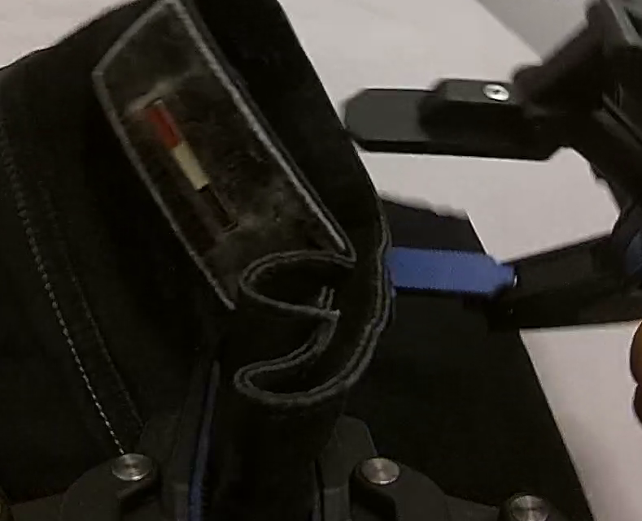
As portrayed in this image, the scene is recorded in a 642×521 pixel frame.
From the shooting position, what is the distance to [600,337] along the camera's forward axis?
331 millimetres

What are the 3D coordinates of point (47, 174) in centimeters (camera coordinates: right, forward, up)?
(-7.4, 12.1, 2.3)

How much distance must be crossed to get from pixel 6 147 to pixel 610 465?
35.3cm

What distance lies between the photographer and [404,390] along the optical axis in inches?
8.93

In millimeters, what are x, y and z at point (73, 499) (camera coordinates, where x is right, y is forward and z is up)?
(-39, 67, -40)

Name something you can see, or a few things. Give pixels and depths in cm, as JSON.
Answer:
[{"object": "black pants", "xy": [59, 267], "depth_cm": 12.1}]

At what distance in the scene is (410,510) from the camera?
72mm

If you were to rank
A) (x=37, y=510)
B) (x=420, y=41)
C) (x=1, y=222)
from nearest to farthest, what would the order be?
(x=37, y=510) < (x=1, y=222) < (x=420, y=41)

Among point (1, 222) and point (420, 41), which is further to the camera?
point (420, 41)

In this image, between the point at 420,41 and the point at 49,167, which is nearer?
the point at 49,167

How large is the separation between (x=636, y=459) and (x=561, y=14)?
144.8 centimetres

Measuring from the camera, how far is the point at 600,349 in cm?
32.4

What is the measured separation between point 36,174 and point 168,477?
0.298 feet

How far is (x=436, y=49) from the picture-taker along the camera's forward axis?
550 millimetres

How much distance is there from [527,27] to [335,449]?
1688 millimetres

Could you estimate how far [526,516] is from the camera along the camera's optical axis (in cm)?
7.1

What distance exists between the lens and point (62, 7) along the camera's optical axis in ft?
1.268

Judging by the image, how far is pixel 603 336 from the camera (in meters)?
0.333
